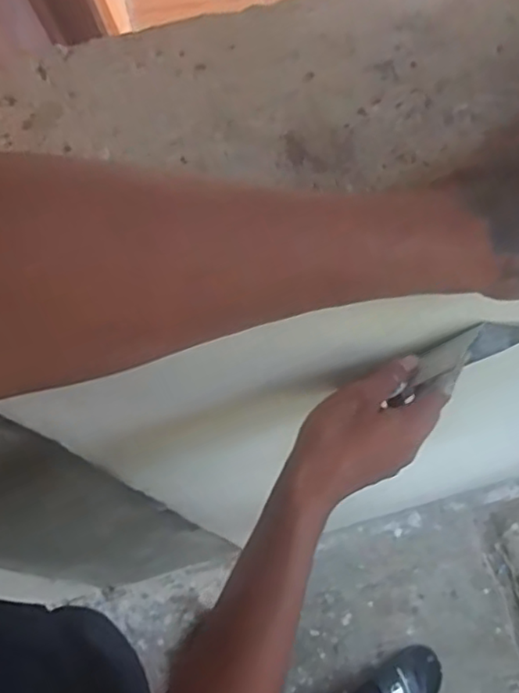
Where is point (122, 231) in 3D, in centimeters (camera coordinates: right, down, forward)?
(-4.4, -3.8, 21.6)

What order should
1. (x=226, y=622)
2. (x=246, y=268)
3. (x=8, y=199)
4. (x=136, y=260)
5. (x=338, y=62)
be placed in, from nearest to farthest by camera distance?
1. (x=8, y=199)
2. (x=136, y=260)
3. (x=246, y=268)
4. (x=226, y=622)
5. (x=338, y=62)

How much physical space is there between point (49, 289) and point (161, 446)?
0.361 meters

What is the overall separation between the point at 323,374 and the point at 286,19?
0.247 meters

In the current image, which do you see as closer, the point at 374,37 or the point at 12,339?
the point at 12,339

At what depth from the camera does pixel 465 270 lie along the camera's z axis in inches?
11.80

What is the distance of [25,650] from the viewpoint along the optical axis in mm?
431

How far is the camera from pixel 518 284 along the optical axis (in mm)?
325

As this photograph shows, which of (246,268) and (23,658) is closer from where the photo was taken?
(246,268)

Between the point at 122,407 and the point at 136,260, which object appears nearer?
the point at 136,260

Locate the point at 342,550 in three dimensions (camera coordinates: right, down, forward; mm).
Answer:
(183, 442, 1311)

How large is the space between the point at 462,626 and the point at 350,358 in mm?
989

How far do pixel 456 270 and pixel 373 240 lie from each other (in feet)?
0.174

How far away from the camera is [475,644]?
118.0 cm

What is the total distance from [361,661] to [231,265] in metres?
1.197

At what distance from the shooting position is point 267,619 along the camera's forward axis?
14.19 inches

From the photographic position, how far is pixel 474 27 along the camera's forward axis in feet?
1.366

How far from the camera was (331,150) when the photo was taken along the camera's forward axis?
0.389 meters

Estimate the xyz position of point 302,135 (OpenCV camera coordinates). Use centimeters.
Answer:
(2.9, -13.1, 39.6)

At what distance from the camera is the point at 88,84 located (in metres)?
0.440

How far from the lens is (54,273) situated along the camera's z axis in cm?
20.4

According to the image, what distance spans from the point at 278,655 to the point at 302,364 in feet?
0.645

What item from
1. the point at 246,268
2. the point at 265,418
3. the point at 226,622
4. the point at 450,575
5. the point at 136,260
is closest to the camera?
the point at 136,260
